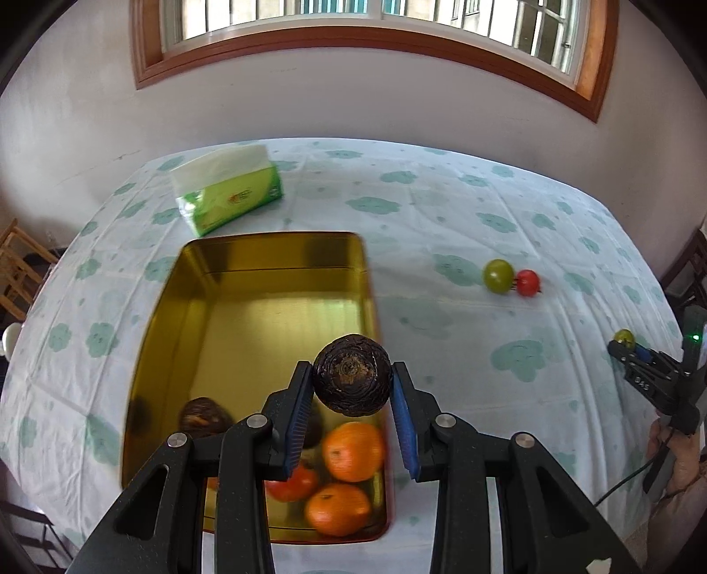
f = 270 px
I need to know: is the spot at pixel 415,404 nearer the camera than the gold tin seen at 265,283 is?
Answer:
Yes
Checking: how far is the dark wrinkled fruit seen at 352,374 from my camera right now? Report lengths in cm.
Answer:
Estimated at 10.7 cm.
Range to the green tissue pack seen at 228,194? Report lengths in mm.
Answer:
About 293 mm from the camera.
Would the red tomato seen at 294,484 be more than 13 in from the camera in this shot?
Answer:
No
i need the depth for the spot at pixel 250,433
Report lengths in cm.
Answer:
Its depth is about 6.9 cm.
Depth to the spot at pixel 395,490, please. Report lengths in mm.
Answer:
Depth: 156 mm.
